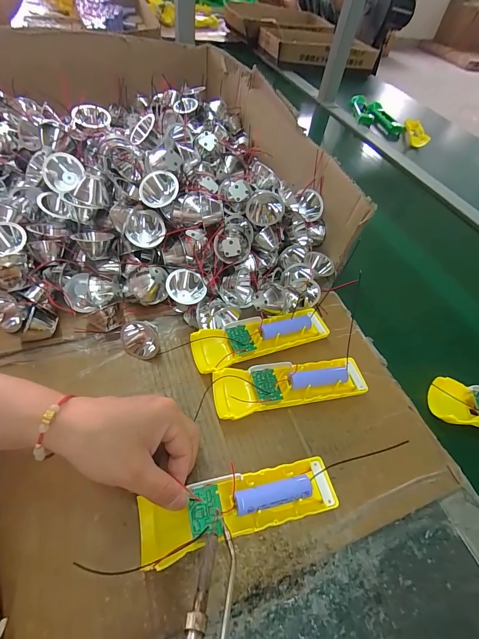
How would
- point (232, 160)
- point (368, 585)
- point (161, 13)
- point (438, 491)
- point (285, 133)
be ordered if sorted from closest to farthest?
point (368, 585), point (438, 491), point (232, 160), point (285, 133), point (161, 13)

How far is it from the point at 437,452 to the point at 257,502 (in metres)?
0.19

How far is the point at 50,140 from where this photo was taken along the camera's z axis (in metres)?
0.33

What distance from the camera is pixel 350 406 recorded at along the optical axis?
1.084ft

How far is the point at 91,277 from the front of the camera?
1.121 feet

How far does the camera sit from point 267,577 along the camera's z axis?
244 millimetres

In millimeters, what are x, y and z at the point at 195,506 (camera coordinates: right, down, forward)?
(-34, 147, 247)

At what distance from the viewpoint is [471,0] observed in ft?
5.49

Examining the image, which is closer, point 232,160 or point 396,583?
point 396,583

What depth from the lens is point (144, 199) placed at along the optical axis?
0.34 meters

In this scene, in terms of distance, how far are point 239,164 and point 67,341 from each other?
0.28 meters

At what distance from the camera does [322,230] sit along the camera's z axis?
421 mm

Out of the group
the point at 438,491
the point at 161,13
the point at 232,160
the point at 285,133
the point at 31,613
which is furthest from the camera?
the point at 161,13

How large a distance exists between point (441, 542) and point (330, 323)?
231mm

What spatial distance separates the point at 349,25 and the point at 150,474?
98.7cm

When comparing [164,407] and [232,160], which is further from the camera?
[232,160]

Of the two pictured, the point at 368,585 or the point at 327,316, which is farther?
the point at 327,316

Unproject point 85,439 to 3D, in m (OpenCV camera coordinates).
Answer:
(-0.102, 0.079, 0.208)

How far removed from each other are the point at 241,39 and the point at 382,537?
125.2 cm

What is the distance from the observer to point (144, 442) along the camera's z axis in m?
0.23

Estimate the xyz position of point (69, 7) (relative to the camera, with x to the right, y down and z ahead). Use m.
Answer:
(-0.479, -0.880, 0.886)

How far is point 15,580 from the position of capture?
8.95 inches

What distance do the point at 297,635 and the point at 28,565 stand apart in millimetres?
204
